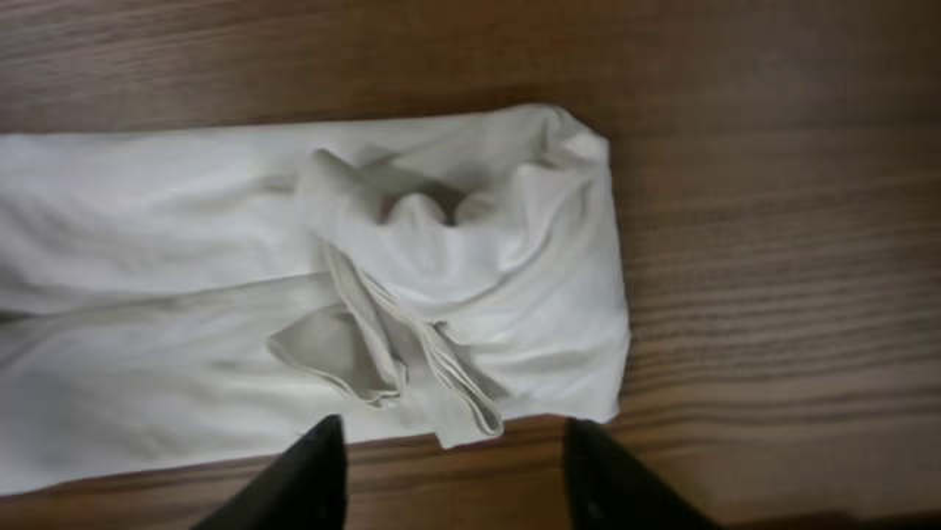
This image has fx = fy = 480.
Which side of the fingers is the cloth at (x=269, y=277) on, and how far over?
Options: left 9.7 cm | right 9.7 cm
left 9.7 cm
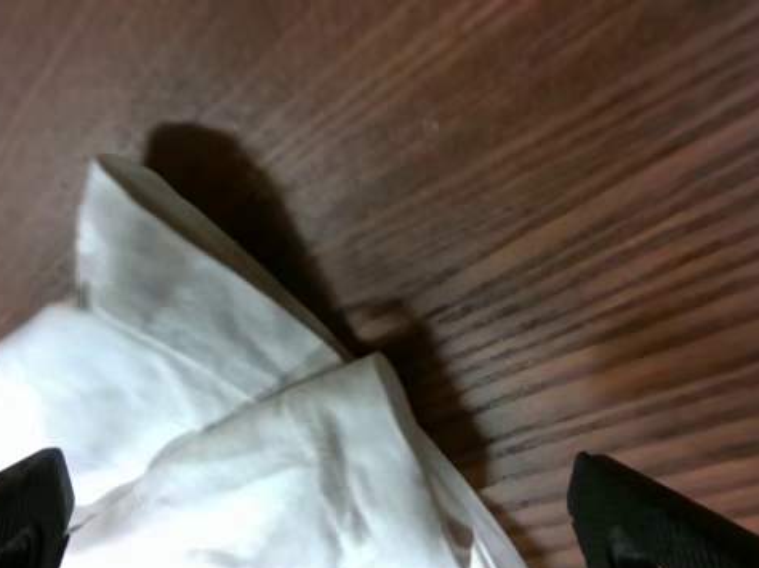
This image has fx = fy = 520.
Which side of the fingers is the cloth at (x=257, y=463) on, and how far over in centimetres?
Left 1.8 cm.
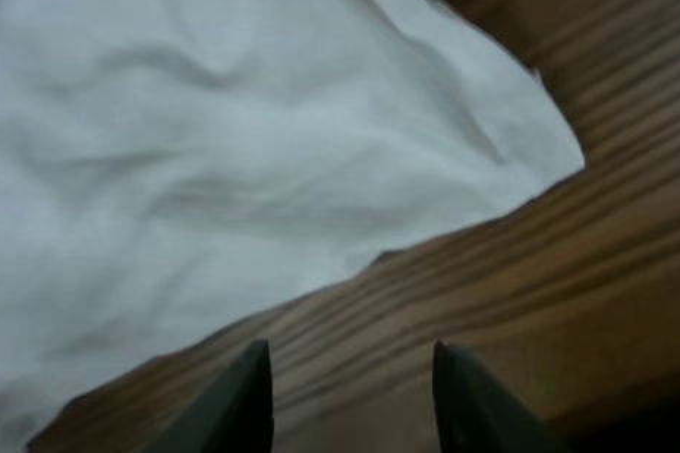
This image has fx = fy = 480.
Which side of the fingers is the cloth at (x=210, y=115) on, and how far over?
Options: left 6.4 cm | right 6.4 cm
left 6.4 cm
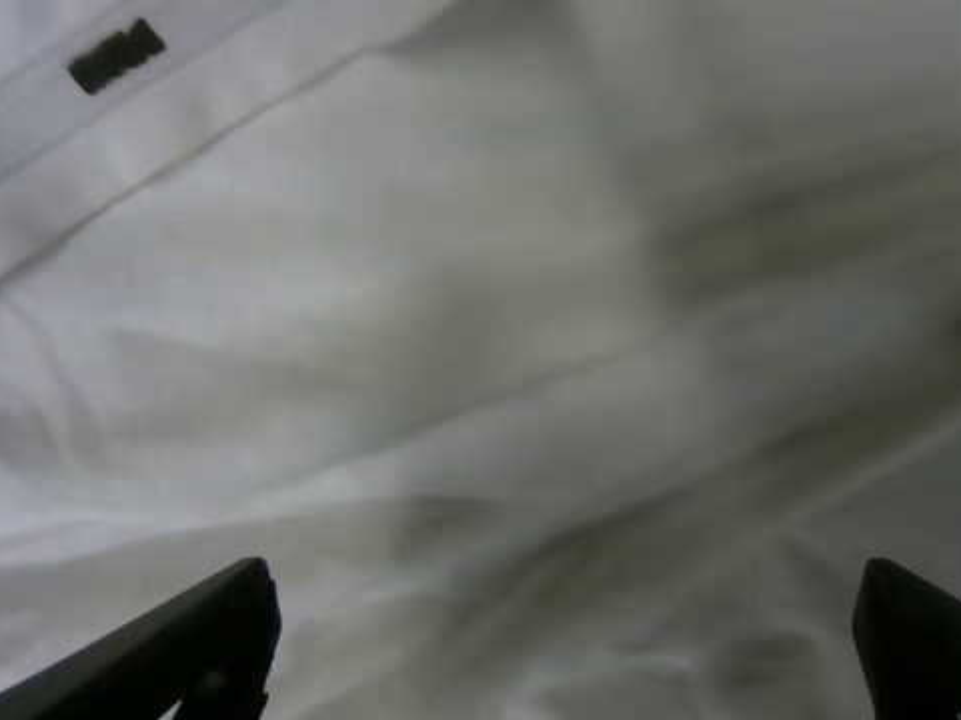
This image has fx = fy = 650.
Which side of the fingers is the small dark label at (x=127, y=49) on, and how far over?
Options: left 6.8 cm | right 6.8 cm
left 6.8 cm
